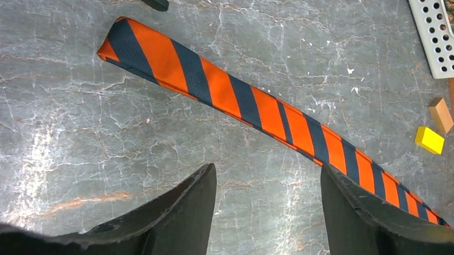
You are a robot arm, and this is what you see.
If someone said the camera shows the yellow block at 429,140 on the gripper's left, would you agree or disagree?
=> Disagree
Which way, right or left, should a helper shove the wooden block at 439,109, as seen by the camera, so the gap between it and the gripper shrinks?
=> Left
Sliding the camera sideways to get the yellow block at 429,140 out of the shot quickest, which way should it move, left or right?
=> Left
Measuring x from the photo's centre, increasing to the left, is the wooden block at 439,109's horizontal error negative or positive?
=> Negative
